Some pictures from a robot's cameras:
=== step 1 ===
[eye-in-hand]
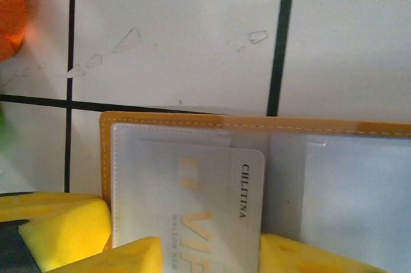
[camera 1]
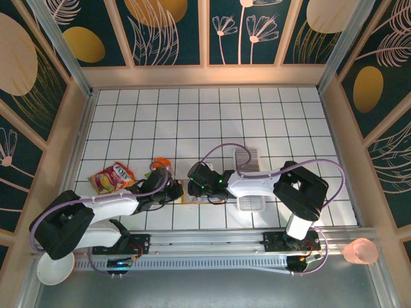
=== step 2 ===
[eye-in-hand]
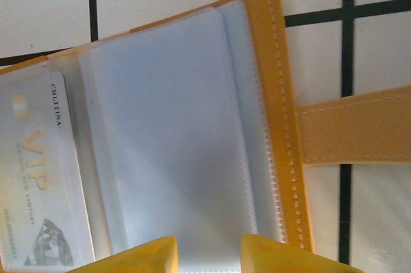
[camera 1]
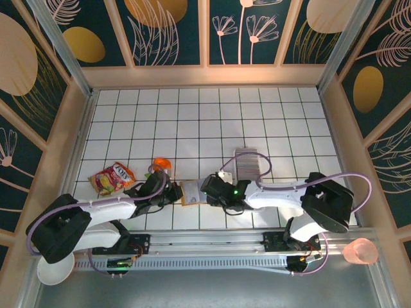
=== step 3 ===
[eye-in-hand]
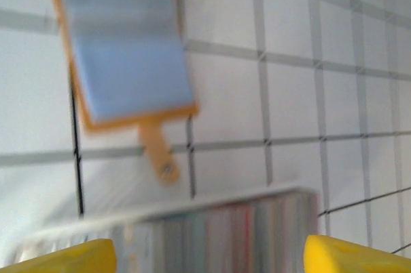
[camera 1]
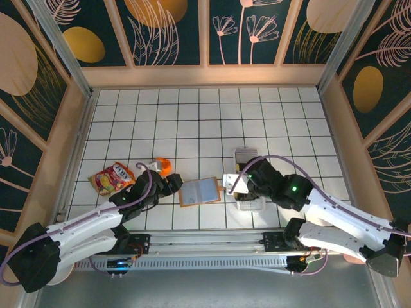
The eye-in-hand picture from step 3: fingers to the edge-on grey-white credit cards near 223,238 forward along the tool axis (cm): 8.8
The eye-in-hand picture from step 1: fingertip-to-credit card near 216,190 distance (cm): 2.1
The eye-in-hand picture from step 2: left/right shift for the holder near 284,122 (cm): right by 2.5
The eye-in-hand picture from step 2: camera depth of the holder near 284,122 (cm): 9.0
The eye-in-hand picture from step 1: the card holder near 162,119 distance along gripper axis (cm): 3.2
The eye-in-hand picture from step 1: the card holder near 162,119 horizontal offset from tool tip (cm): left by 1.8
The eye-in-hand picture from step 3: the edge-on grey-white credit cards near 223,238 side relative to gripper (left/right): right
